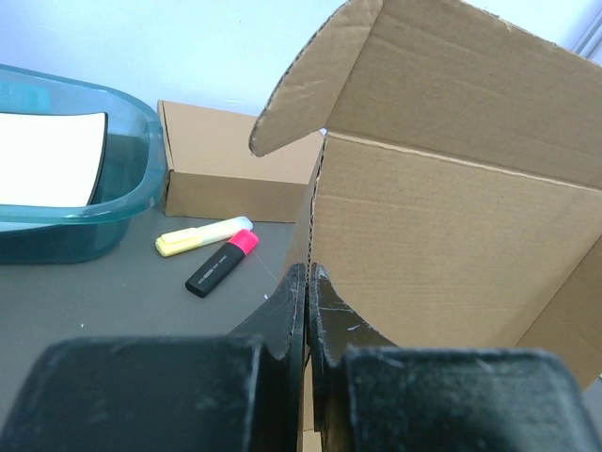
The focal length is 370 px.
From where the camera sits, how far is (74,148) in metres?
0.39

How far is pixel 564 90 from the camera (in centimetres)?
17.0

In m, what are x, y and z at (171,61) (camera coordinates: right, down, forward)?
(-0.190, -0.234, 0.517)

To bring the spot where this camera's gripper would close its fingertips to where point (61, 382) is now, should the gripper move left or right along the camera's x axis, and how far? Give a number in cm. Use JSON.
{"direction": "left", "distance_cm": 2.2}

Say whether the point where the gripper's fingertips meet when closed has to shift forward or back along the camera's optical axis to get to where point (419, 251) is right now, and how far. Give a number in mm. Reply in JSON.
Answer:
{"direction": "forward", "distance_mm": 71}

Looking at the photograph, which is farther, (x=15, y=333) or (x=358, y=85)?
(x=15, y=333)

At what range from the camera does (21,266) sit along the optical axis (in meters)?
0.32

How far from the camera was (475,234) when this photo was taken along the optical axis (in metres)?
0.23

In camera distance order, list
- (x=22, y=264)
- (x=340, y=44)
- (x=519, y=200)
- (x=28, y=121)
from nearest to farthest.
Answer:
(x=340, y=44) → (x=519, y=200) → (x=22, y=264) → (x=28, y=121)

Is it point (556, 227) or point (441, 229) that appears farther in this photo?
point (556, 227)

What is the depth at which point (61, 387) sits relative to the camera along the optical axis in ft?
0.10

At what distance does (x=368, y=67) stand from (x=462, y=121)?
0.06 metres

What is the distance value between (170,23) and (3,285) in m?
0.38

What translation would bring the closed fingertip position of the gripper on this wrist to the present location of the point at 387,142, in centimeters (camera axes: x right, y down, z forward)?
(3.7, -5.8, 2.3)

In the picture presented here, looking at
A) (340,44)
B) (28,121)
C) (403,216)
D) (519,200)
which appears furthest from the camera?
(28,121)

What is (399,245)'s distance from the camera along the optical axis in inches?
8.33

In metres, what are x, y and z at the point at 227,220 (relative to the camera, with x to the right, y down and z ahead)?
(-0.095, -0.007, 0.444)

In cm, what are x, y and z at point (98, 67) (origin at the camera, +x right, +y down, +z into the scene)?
(-28.1, -21.6, 49.3)

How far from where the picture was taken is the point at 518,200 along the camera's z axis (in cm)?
22.1

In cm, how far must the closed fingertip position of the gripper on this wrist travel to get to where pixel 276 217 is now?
34.6

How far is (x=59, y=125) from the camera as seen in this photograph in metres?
0.42

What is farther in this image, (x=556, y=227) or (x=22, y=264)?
(x=22, y=264)

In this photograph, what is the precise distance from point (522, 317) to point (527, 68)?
217 mm

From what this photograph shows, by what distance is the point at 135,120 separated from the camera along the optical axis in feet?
1.45

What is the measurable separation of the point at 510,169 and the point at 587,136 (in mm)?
41

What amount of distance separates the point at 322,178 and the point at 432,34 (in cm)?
7.2

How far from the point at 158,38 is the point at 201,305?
0.37 m
